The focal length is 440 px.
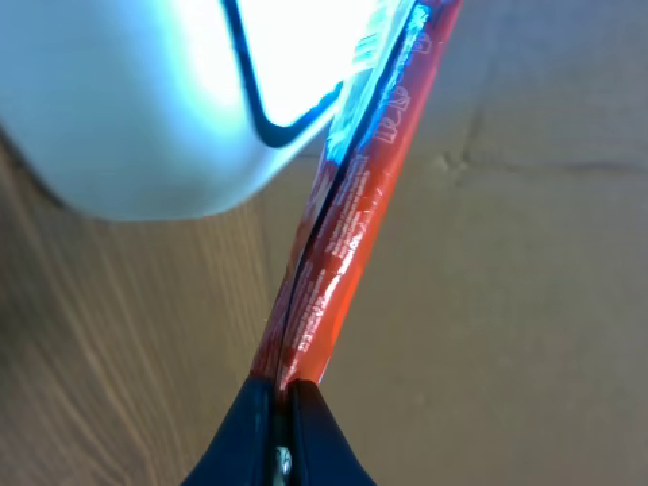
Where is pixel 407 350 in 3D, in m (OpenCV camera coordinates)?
(0.059, 0.077, 0.321)

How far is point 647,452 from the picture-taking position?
306 millimetres

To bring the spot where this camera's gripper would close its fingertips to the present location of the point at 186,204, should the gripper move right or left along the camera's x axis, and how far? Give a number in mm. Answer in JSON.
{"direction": "left", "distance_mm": 29}

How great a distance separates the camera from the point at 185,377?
0.659ft

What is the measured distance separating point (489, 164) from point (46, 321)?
0.706 feet

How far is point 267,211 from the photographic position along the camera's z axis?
10.93 inches

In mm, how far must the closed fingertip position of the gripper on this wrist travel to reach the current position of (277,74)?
76

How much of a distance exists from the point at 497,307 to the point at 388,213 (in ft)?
0.30

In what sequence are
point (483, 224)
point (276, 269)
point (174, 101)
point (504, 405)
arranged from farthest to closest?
1. point (504, 405)
2. point (276, 269)
3. point (483, 224)
4. point (174, 101)

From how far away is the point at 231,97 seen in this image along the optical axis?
95 millimetres

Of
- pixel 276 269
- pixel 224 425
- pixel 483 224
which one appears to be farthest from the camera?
pixel 276 269

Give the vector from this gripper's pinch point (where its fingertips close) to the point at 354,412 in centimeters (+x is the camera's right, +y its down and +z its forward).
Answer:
(3.3, 10.9, 27.9)

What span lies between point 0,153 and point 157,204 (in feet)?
0.13

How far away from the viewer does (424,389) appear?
1.101 ft

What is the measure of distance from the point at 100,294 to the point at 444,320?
222 millimetres

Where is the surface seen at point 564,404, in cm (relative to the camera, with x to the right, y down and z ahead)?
(16.0, 10.8, 30.5)

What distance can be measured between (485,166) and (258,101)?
6.70 inches

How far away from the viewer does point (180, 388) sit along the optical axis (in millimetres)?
198

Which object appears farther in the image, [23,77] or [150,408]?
[150,408]

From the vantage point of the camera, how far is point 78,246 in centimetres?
13.2

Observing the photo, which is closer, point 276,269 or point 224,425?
point 224,425

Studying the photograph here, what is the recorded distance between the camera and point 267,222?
10.96 inches

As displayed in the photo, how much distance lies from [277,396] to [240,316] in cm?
17.8

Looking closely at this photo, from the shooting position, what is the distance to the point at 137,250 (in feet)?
0.52

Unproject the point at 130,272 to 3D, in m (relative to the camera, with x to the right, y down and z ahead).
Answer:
(-0.072, 0.011, 0.157)

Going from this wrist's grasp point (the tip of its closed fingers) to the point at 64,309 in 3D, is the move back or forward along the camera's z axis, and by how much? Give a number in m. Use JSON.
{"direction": "forward", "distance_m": 0.034}

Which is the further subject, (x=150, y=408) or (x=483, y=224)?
(x=483, y=224)
